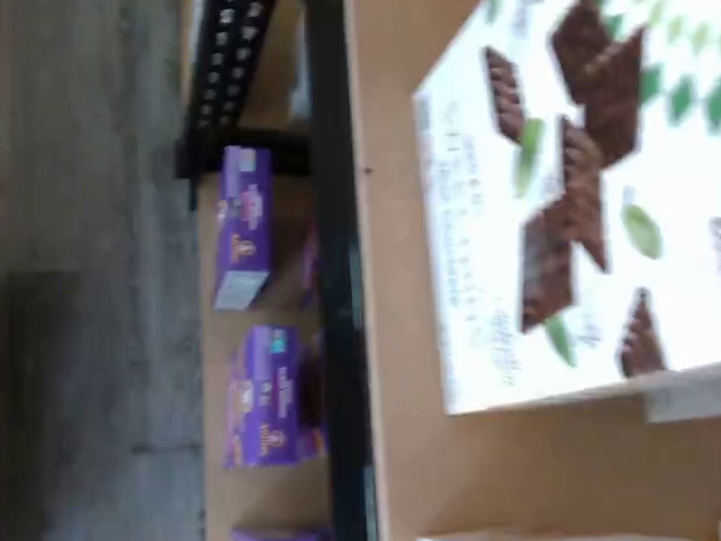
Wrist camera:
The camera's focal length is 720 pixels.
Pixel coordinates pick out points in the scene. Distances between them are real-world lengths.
[request] Determine the distance from pixel (81, 240) to pixel (94, 239). Reply in plain English.
[reply] About 17 millimetres.
[request] Which has the lower depth value, pixel (173, 47) or pixel (168, 434)? Reply in plain English.
[reply] Pixel (168, 434) is closer to the camera.
[request] Does pixel (386, 456) fall at a range of less than 600 millimetres from the camera? (Y/N)
[reply] Y
[request] Compute the depth of pixel (81, 240) in camera coordinates. Reply in plain English.
[reply] Its depth is about 1013 millimetres.
[request] Which is the closer of the two, pixel (138, 210) or pixel (356, 466)? Reply in plain English.
[reply] Pretty sure it's pixel (356, 466).
[request] Estimate the camera's range to pixel (94, 239). Reply in plain English.
[reply] 1019 millimetres or so.
[request] how far is it pixel (173, 47) to pixel (168, 434)
Reply in plain English.
[reply] About 586 millimetres.
